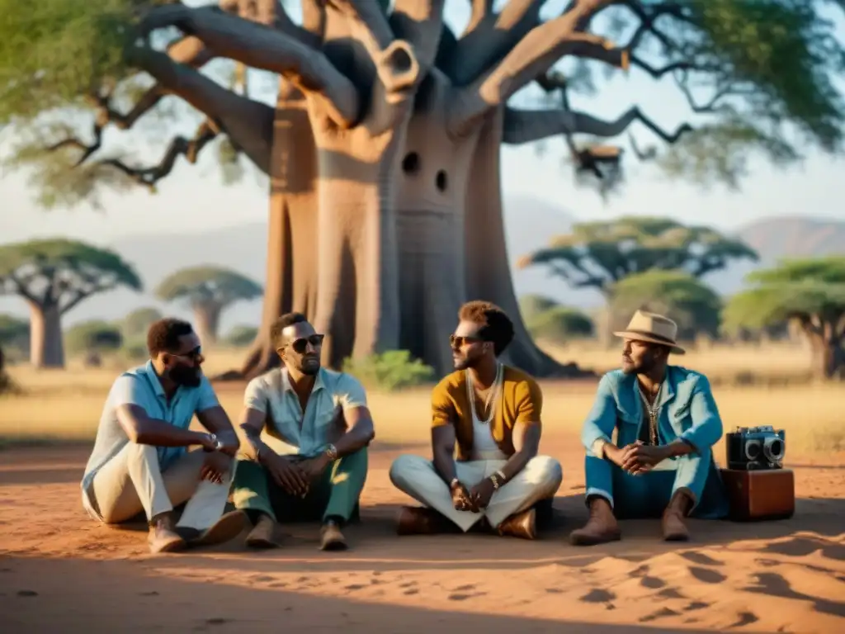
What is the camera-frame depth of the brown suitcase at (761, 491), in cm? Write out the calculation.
Opposite edges: (727, 494), (794, 494)
Actual span across the view: about 31.7 cm
Apparent span = 794 - 727 = 67 px
Focal length: about 1300 px
Depth = focal length * actual span / apparent span = 1300 * 31.7 / 67 = 615.1 cm
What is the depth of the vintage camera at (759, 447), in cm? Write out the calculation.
Opposite edges: (726, 447), (785, 447)
Actual span across the view: about 27.8 cm
Apparent span = 785 - 726 = 59 px
Depth = focal length * actual span / apparent span = 1300 * 27.8 / 59 = 612.5 cm
